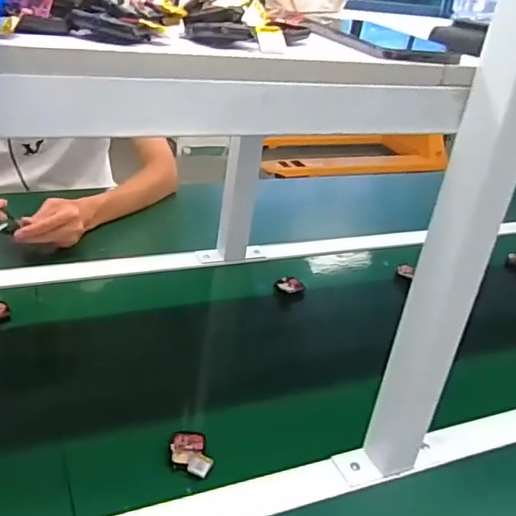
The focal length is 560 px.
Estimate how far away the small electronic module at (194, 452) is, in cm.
58.0
